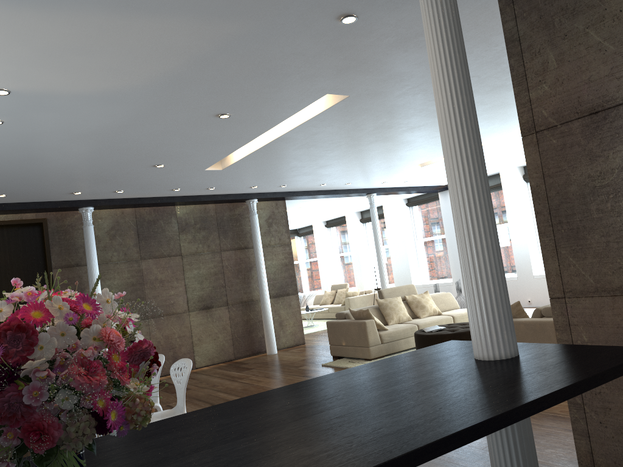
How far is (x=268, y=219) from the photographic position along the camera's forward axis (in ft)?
34.8

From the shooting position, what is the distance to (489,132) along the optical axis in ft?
25.1

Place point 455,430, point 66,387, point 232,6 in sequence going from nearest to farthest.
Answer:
point 66,387 → point 455,430 → point 232,6

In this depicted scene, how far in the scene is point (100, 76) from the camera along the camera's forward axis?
3.89 metres

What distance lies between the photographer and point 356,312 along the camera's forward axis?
8.00m

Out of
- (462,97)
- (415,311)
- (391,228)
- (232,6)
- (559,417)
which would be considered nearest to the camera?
(462,97)

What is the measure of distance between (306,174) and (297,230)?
1048cm

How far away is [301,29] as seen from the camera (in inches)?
142

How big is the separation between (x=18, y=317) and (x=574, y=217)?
289 cm

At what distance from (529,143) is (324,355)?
6270 mm

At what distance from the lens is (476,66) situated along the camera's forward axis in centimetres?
483

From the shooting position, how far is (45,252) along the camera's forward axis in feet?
27.5

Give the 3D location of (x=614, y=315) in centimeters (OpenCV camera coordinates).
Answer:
(167, 45, 297)

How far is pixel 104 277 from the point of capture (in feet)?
28.9

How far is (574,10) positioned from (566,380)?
2279 mm

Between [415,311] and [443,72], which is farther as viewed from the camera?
[415,311]

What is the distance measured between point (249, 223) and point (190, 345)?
99.3 inches

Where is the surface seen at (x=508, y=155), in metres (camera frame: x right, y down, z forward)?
(3.62, -1.43, 9.94)

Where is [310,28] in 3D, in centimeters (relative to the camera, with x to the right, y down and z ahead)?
(-1, -137, 360)

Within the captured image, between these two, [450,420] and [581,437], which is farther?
[581,437]

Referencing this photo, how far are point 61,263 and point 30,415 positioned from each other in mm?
7970

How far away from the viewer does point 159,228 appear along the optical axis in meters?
9.40

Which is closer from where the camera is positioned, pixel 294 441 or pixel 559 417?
pixel 294 441
